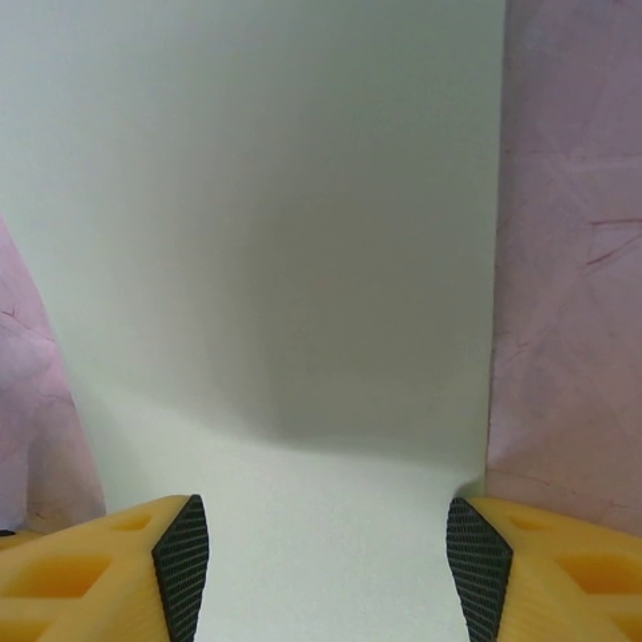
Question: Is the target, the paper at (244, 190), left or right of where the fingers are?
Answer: left

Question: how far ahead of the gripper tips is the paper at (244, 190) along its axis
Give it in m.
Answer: 0.017

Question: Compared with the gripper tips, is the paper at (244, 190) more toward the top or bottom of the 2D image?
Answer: top

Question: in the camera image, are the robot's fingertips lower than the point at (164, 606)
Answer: no

